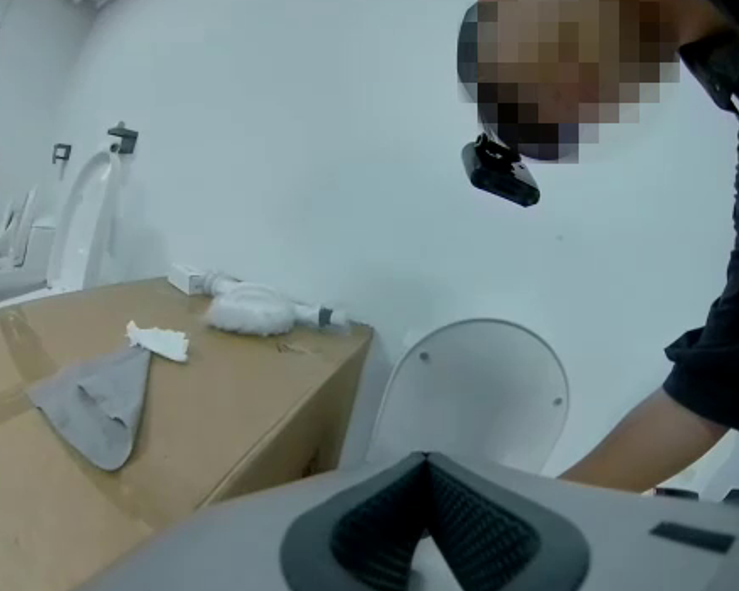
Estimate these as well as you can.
the surface at x=593, y=375 depth estimate (centimetres): 52.3
line length the surface at x=299, y=348 to the surface at x=323, y=365 (centimetres): 7.4
viewer distance to the surface at x=323, y=443 (centimetres): 48.5
farther from camera (the surface at x=299, y=348 vs the surface at x=461, y=338): surface at x=299, y=348
